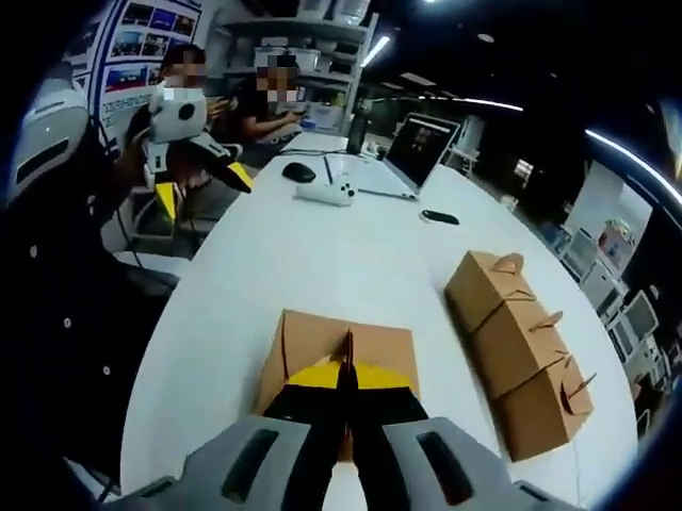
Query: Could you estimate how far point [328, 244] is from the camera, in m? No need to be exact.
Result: Point [328, 244] sits 0.36 m from the camera.
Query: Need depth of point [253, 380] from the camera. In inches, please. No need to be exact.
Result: The distance from the camera to point [253, 380] is 7 in.
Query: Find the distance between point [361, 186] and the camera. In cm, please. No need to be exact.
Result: Point [361, 186] is at a depth of 59 cm.
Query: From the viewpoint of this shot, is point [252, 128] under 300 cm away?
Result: yep
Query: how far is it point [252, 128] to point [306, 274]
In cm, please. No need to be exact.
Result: The Euclidean distance from point [252, 128] to point [306, 274] measures 122 cm.
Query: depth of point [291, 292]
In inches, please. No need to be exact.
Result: From the viewpoint of this photo, point [291, 292] is 10 in away.
